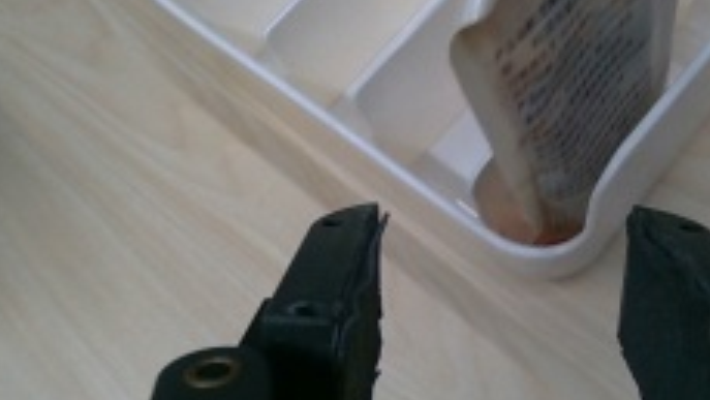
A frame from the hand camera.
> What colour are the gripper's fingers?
The gripper's fingers are black.
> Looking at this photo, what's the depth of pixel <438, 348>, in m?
0.248 m.
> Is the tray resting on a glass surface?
No, the surface looks like pale wood
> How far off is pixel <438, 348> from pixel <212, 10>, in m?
0.169 m.
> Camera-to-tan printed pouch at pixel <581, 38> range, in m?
0.160 m.
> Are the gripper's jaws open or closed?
Open
